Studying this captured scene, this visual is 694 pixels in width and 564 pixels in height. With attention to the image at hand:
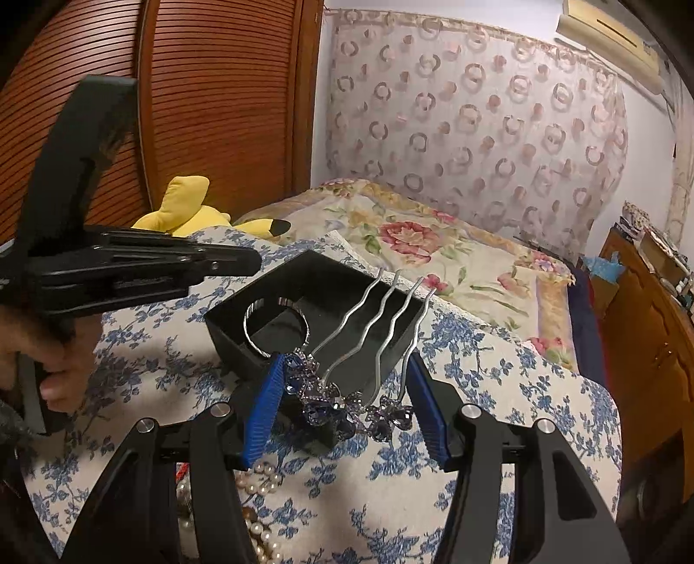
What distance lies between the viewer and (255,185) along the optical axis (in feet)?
3.47

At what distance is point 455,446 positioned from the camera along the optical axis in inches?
2.55

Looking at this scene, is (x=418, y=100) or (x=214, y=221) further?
(x=418, y=100)

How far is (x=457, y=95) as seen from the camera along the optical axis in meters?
1.33

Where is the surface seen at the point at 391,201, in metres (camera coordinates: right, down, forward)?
(0.222, -0.444, 1.241)

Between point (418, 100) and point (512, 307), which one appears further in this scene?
point (418, 100)

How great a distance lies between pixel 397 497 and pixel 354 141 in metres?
2.20

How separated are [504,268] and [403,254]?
425 millimetres

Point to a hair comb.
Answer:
(347, 399)

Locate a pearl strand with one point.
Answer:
[262, 487]

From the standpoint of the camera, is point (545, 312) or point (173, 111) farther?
point (545, 312)

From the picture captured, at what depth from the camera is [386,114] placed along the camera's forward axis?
164.0 centimetres

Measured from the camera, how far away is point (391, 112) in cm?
161.5

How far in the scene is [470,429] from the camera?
68mm

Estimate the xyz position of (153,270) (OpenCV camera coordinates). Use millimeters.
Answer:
(-76, -9, 86)

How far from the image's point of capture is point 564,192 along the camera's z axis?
1.28 meters

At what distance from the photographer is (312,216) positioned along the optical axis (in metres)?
1.00

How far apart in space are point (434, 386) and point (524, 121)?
197.6 centimetres

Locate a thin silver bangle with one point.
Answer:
(278,326)

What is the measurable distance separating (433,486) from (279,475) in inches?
4.31
